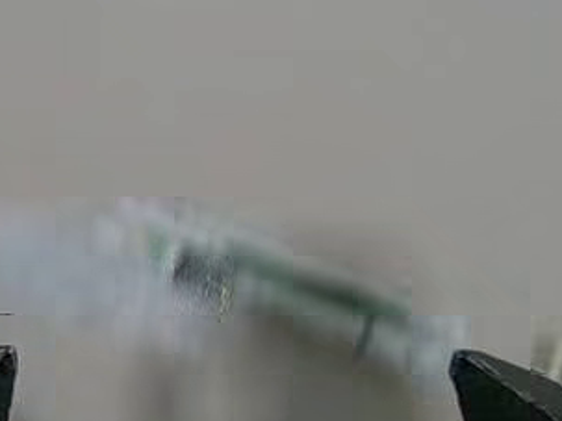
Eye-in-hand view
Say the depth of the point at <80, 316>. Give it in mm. Approximately 262 millimeters.
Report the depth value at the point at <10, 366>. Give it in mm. Approximately 100 millimeters.
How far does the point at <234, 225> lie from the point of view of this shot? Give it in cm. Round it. Approximately 27 centimeters.
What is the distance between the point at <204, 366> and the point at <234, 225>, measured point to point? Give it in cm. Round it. Approximately 5 centimeters.
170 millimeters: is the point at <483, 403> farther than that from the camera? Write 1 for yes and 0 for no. 0
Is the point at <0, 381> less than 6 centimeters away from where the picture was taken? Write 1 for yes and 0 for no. 0
